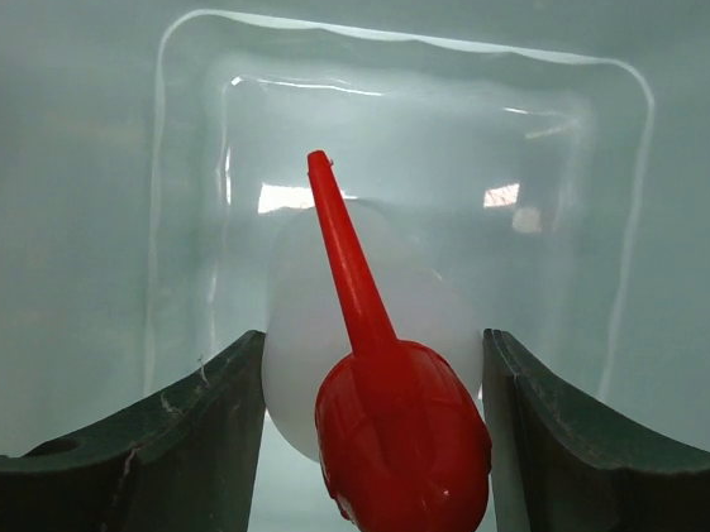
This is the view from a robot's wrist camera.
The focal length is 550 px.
(1) What distance is the surface at (180, 153) from the camera at? Answer in centimetres. Format: JSON
Solution: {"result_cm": 22.2}
(2) Could you figure out which of the surface at (49, 154) and the surface at (390, 37) is farther away? Format: JSON
Solution: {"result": "surface at (390, 37)"}
(3) Measure the surface at (347, 471) to the surface at (448, 271), straight line. Answer in centimetres. Format: JSON
Solution: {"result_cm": 15.3}
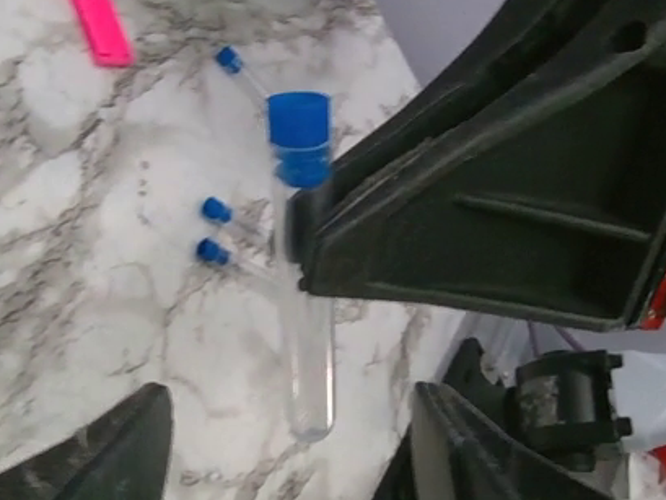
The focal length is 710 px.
(4) What distance is the surface at (534, 370) from the camera at? Answer in centimetres. Format: JSON
Solution: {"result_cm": 51.8}
(5) Could you figure out which of the surface at (25, 43) and the surface at (626, 183) is farther away? Format: JSON
Solution: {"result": "surface at (25, 43)"}
(6) Measure the surface at (433, 445) to the surface at (626, 183), straight line. Answer in centimetres. Format: JSON
Solution: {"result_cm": 8.0}
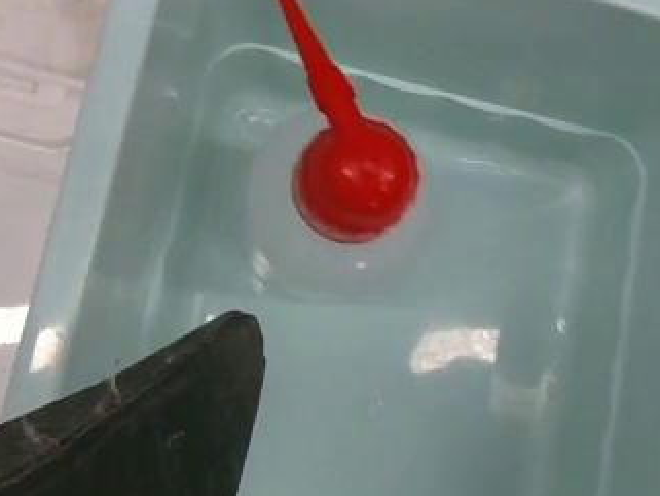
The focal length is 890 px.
(7) What distance is the surface at (346, 200) from the camera at? Answer in centimetres. Format: JSON
Solution: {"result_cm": 24.1}
(8) Could you figure out which of the surface at (210, 468) and the surface at (543, 332) is farther away? Format: JSON
Solution: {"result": "surface at (543, 332)"}
(9) Measure the surface at (159, 56) to the surface at (615, 414), straight line. Answer in centimetres. Format: JSON
Solution: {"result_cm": 22.2}
